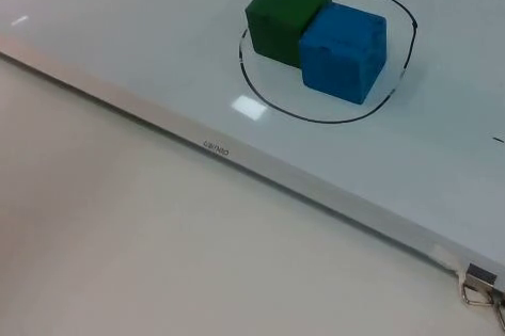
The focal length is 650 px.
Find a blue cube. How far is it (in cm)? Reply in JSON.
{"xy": [343, 47], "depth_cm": 46.2}
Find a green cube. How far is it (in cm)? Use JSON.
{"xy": [288, 4], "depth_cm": 49.6}
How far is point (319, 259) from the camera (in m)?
0.41
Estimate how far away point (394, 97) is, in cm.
49.6
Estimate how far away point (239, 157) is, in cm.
46.6
